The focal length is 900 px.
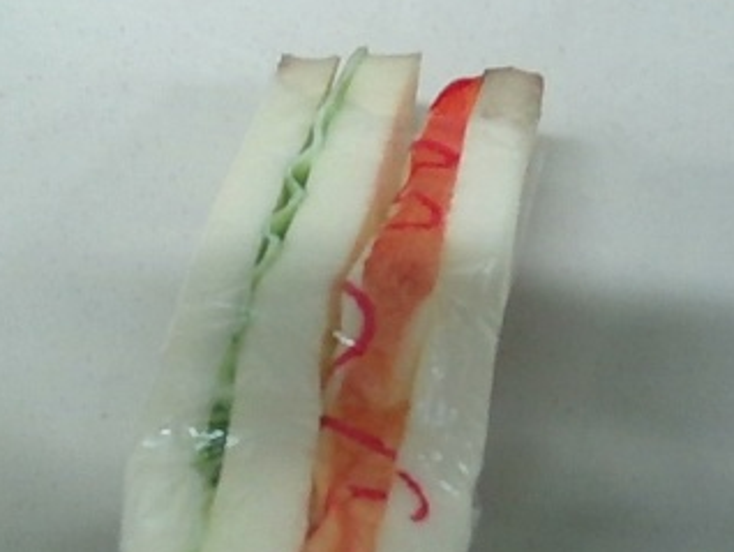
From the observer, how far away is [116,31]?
209mm

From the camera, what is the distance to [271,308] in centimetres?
12.8

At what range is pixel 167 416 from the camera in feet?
0.396

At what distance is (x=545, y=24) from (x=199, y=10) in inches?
3.17

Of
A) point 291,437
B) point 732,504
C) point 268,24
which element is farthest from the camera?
point 732,504

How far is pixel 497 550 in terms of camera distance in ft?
0.759

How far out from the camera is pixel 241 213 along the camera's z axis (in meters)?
0.141

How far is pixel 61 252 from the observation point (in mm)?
218

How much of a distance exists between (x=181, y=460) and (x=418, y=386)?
3.3 centimetres

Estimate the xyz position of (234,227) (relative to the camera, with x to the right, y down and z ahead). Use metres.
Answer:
(-0.021, -0.007, 0.139)

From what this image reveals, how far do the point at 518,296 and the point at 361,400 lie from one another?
0.108 m

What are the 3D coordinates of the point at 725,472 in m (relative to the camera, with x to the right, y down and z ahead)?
(0.092, 0.051, 0.229)

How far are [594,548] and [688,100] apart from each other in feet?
0.379

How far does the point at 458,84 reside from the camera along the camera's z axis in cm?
15.8

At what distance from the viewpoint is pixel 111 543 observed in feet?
0.753

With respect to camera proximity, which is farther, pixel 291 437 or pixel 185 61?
pixel 185 61

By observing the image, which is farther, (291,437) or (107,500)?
(107,500)

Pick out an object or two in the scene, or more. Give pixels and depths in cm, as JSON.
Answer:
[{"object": "wrapped sandwich", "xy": [335, 430], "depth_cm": 11.8}]
